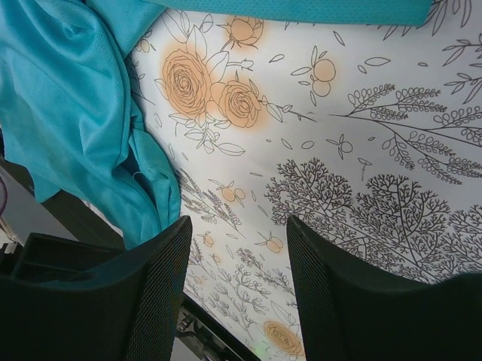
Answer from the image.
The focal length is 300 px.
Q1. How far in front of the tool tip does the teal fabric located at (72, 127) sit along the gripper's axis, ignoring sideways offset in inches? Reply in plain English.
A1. The remaining forward travel before the fingers are even with the teal fabric located at (72, 127) is 4.5 inches.

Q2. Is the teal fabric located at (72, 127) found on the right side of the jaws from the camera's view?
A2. No.

